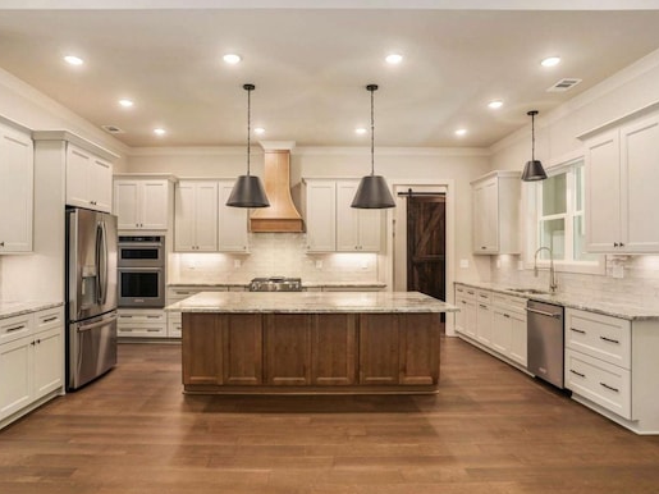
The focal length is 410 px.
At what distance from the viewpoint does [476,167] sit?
6.67 meters

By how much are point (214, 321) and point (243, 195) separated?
3.98 ft

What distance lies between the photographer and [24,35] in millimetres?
3058

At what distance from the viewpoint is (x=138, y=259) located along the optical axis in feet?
19.3

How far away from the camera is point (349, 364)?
375 cm

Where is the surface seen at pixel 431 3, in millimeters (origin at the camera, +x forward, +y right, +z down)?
(2835, 704, -1685)

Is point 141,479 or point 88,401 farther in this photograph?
point 88,401

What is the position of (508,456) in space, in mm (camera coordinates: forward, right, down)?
(2745, 1188, 1392)

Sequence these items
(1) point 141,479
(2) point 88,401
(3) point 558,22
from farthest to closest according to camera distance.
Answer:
(2) point 88,401, (3) point 558,22, (1) point 141,479

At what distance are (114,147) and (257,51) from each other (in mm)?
3703

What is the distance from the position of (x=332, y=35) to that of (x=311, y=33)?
0.16 meters

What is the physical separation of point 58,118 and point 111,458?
3.85 metres

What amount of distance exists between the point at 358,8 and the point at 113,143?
4.62 m

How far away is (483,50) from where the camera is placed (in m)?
3.40

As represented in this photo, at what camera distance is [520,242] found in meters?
5.65

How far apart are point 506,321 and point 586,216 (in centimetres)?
159

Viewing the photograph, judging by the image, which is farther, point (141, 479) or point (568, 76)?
point (568, 76)

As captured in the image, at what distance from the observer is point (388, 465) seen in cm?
259

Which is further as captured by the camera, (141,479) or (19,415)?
(19,415)

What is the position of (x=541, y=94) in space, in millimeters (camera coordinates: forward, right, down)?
(4408, 2257, -1628)

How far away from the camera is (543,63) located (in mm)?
3657

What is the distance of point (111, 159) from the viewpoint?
15.2ft

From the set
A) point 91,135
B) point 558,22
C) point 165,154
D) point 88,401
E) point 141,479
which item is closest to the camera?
point 141,479
